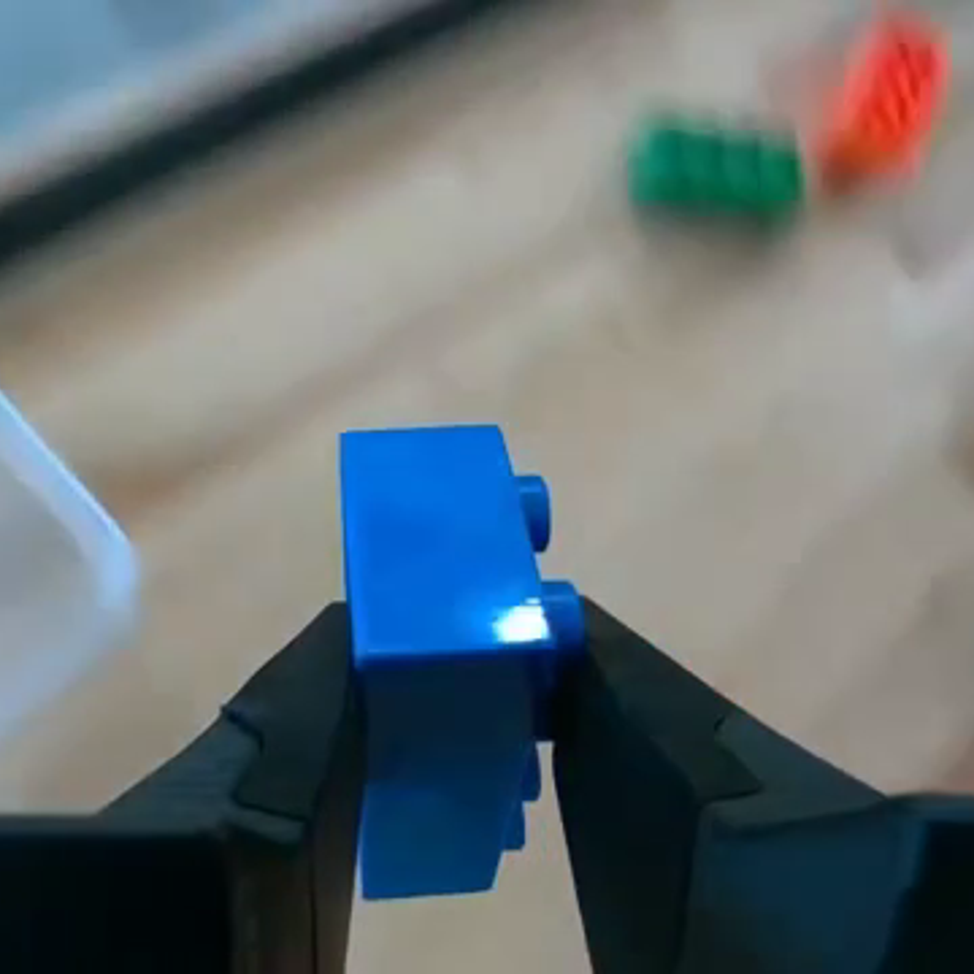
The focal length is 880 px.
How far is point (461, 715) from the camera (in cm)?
9.0
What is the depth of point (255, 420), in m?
0.30
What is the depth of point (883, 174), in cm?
37.3
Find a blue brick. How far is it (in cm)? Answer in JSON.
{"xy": [442, 629], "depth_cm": 8.7}
